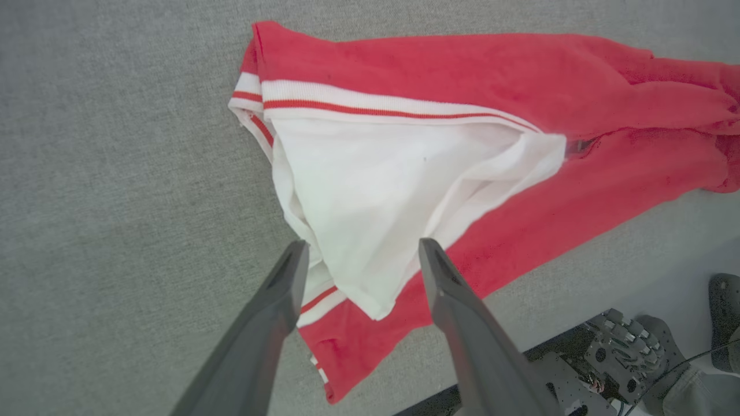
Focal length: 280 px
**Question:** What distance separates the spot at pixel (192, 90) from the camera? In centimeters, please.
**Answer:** I'd estimate 15.4 cm.

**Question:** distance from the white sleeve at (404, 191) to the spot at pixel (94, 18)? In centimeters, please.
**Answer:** ~18.8 cm

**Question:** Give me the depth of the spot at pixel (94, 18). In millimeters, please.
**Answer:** Depth: 140 mm.

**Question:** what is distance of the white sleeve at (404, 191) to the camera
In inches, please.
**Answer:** 6.1 in.

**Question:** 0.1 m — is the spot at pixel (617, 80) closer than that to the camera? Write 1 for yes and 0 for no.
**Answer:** 0

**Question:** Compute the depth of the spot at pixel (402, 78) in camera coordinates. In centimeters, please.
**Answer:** The spot at pixel (402, 78) sits about 15.8 cm away.

